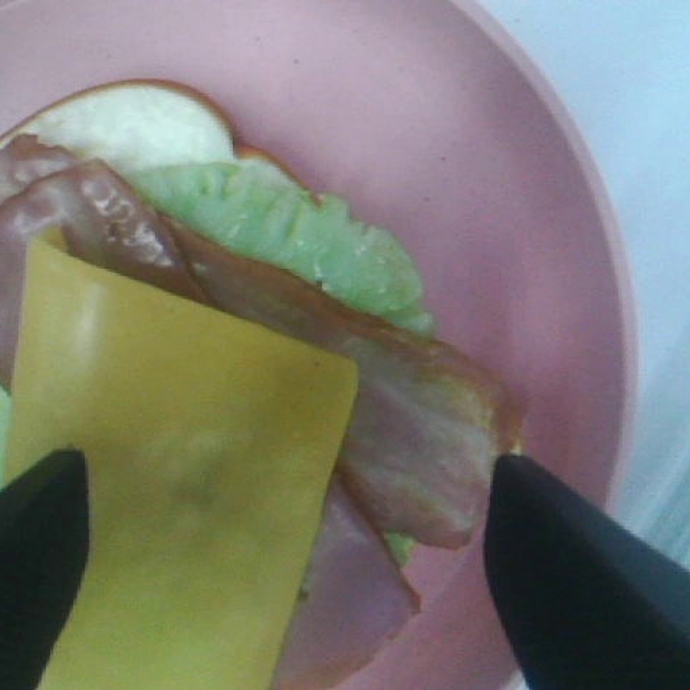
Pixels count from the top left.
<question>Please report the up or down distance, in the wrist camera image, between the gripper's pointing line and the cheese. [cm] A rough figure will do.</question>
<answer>up: 1 cm</answer>
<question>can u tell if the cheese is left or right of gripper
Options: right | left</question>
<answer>left</answer>
